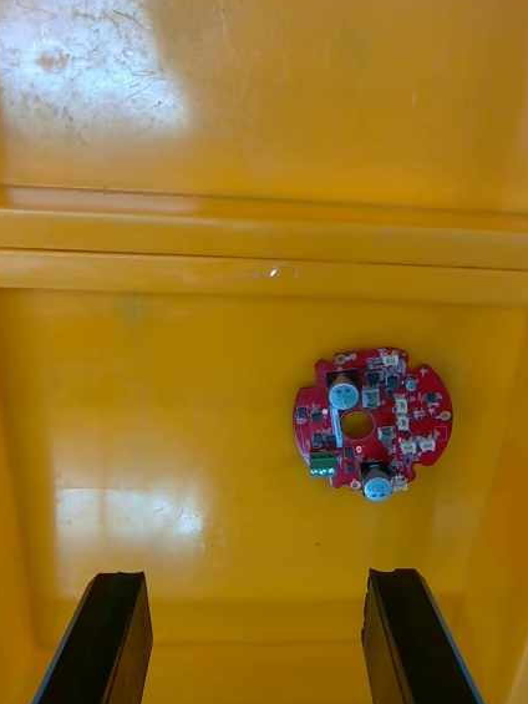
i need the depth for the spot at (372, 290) ~20.0 cm
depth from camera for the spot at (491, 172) ~25.0 cm
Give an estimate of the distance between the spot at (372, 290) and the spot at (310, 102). ~10.2 cm
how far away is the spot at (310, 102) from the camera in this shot ~23.3 cm
